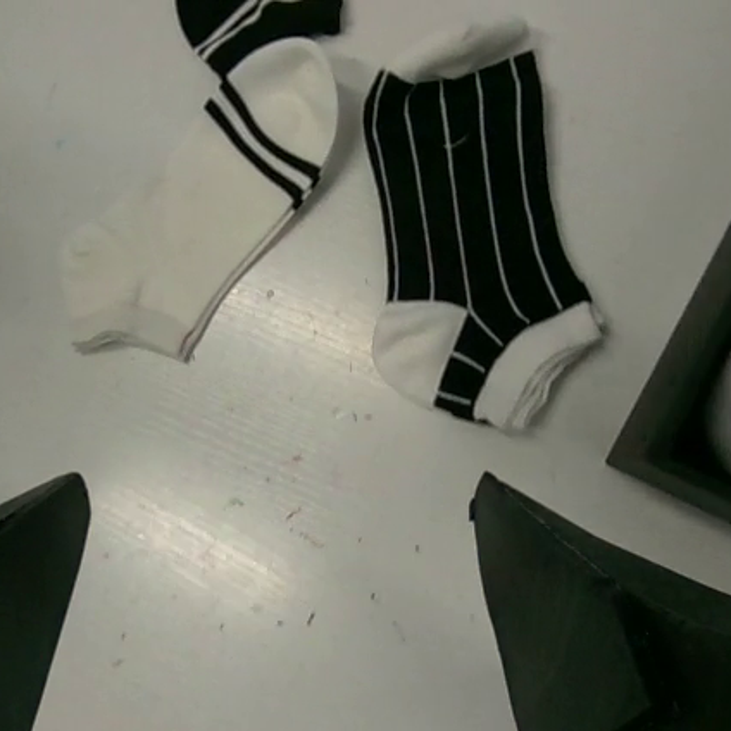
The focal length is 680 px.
**Suppose the striped sock seen at (488,314) is dragged straight away from the banded sock seen at (224,30). Which way does it move in the camera's view, left or right? Return JSON.**
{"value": "right"}

**A robot computes the horizontal offset from the mostly white sock seen at (147,274) to the striped sock seen at (488,314) in image pixels, with x increasing rightward. Is that offset positive or negative? Return JSON.**
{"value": "positive"}

